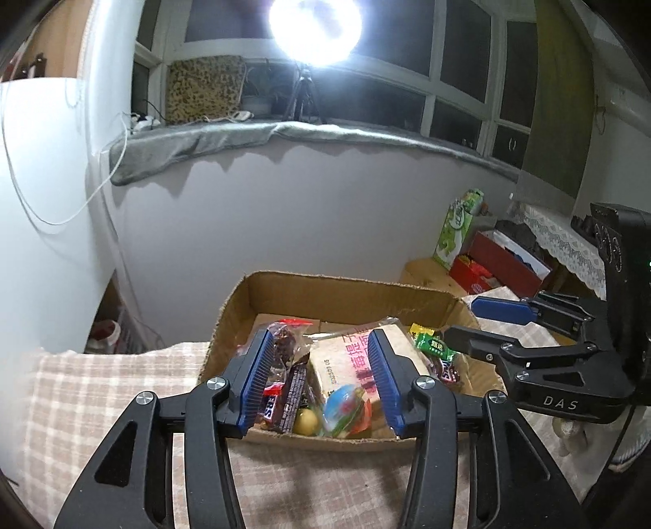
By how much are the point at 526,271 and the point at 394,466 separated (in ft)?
2.545

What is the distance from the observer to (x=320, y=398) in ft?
0.589

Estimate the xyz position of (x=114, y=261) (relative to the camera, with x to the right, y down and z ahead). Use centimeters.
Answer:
(-56.8, -2.6, 51.5)

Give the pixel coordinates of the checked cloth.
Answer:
[102, 390]

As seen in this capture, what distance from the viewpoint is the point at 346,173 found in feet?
2.064

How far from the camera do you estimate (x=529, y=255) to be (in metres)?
0.703

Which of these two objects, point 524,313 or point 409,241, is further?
point 409,241

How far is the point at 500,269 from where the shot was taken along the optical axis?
71.3 cm

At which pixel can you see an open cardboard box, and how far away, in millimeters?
(346,290), 280 millimeters

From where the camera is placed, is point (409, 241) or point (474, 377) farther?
point (409, 241)

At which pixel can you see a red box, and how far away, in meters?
(505, 264), 0.691 meters

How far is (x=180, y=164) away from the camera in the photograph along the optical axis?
1.537 feet

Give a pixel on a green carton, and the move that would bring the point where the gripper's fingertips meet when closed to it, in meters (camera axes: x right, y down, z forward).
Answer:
(460,228), offset (0.505, -0.190, 0.670)

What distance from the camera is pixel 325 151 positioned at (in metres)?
0.576

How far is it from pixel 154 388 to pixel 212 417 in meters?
0.208

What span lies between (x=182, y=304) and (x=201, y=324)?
0.105m

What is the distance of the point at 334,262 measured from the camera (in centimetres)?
78.2

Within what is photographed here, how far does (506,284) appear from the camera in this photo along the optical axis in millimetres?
699

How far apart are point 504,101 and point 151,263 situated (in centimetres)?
252.4

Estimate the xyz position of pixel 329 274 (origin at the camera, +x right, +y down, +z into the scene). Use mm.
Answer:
(27, 13, 803)

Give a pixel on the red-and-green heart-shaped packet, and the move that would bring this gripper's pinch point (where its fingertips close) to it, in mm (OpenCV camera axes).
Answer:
[347,412], offset (18, 64, 24)

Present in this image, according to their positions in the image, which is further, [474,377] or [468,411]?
[474,377]
